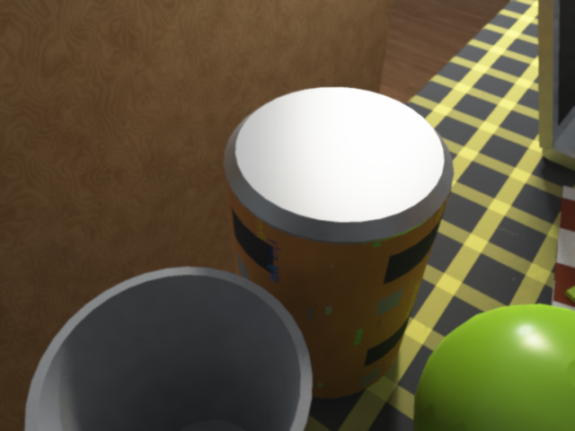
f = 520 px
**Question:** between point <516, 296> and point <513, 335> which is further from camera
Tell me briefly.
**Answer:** I think point <516, 296>.

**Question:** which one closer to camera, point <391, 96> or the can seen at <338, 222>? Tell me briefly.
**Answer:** Going with the can seen at <338, 222>.

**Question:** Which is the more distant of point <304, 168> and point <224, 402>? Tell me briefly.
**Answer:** Point <224, 402> lies farther out.

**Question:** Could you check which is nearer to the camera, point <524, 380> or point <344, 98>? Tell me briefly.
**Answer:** point <524, 380>

